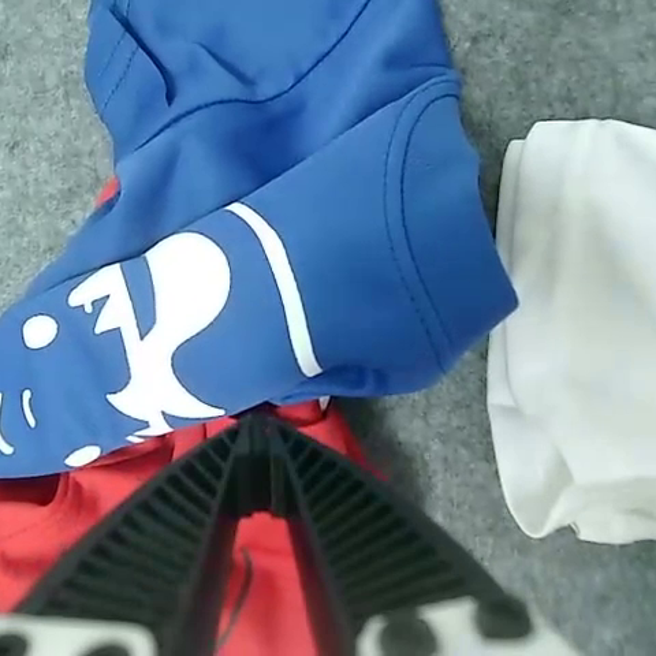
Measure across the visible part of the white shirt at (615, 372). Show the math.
Real size: about 13.0 cm
Opposite edges: (615, 120), (615, 544)
Size in pixels = 544 - 120 = 424 px
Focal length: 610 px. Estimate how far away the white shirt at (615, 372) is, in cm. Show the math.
Depth = focal length * real size / size in pixels = 610 * 13.0 / 424 = 18.7 cm
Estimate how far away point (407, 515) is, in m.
0.10
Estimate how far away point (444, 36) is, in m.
0.21
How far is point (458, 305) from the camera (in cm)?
15.1
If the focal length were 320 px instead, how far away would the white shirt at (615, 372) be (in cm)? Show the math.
Depth = focal length * real size / size in pixels = 320 * 13.0 / 424 = 9.8 cm
